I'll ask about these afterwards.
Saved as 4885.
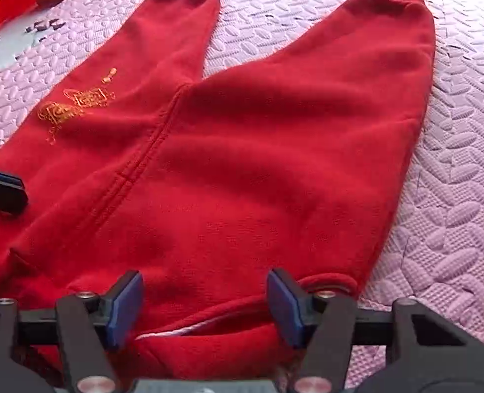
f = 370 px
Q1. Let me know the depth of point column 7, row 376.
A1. The depth at point column 7, row 376 is 0.050 m.

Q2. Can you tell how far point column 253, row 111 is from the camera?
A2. The distance between the lens and point column 253, row 111 is 0.272 m.

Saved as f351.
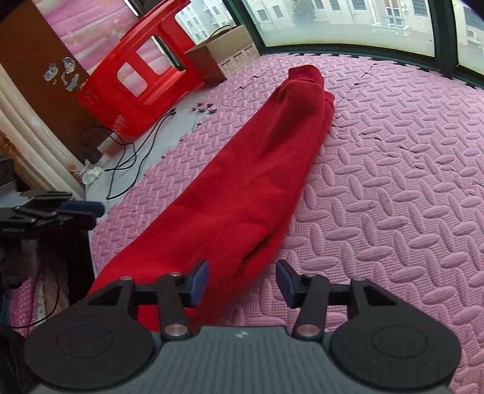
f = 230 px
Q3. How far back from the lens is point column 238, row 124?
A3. From the lens, point column 238, row 124 is about 0.406 m away.

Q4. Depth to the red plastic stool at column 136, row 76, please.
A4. The camera is separated from the red plastic stool at column 136, row 76 by 0.852 m.

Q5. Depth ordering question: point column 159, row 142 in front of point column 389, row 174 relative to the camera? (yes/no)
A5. No

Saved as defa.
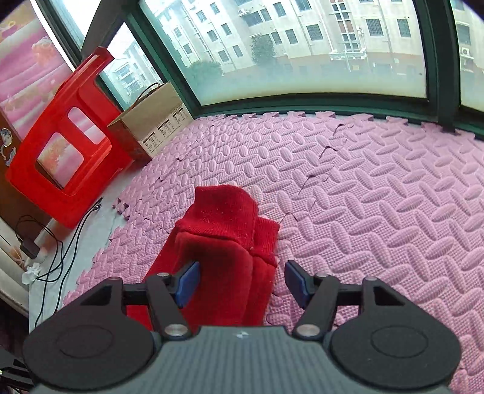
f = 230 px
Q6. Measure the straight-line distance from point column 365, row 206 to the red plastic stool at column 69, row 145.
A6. Measured point to point, point column 365, row 206 and the red plastic stool at column 69, row 145 are 1.083 m apart.

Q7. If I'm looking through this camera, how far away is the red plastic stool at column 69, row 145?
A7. The camera sees the red plastic stool at column 69, row 145 at a depth of 0.751 m.

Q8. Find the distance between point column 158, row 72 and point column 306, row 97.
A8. Taking depth into account, point column 158, row 72 and point column 306, row 97 are 0.408 m apart.

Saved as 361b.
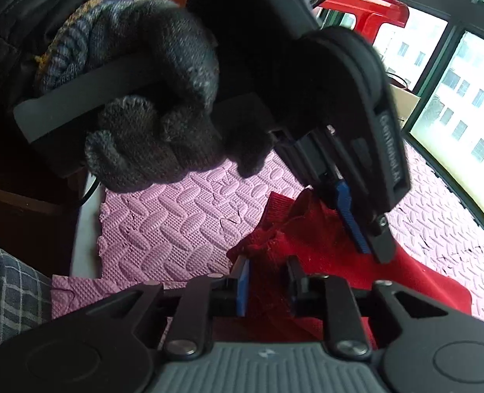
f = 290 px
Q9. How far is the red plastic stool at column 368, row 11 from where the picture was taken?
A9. From the look of it, the red plastic stool at column 368, row 11 is 0.618 m from the camera.

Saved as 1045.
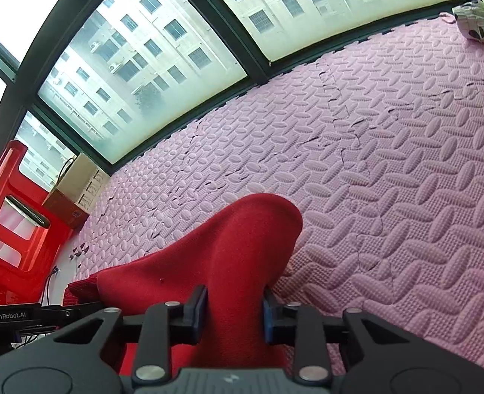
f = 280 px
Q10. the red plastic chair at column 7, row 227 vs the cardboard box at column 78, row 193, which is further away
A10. Looking at the red plastic chair at column 7, row 227 and the cardboard box at column 78, row 193, the one further back is the red plastic chair.

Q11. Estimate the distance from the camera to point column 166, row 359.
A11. The camera's distance to point column 166, row 359 comes out to 0.057 m.

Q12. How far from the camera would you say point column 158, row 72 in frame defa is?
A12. Seen from the camera, point column 158, row 72 in frame defa lies at a depth of 0.505 m.

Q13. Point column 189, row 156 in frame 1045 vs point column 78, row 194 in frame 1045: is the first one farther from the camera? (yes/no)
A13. No

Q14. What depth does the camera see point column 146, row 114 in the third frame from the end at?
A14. From the lens, point column 146, row 114 in the third frame from the end is about 0.483 m away.

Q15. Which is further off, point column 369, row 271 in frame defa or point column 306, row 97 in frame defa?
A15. Looking at point column 369, row 271 in frame defa and point column 306, row 97 in frame defa, the one further back is point column 306, row 97 in frame defa.

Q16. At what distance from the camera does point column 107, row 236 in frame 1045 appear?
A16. The depth at point column 107, row 236 in frame 1045 is 0.525 m.

